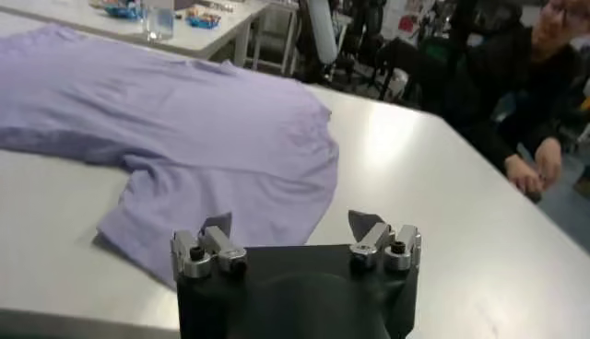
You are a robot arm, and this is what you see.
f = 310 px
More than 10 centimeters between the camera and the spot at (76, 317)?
yes
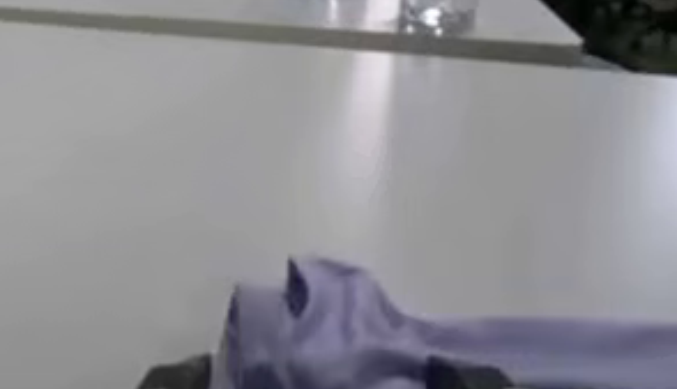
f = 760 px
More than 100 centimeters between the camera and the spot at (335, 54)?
no
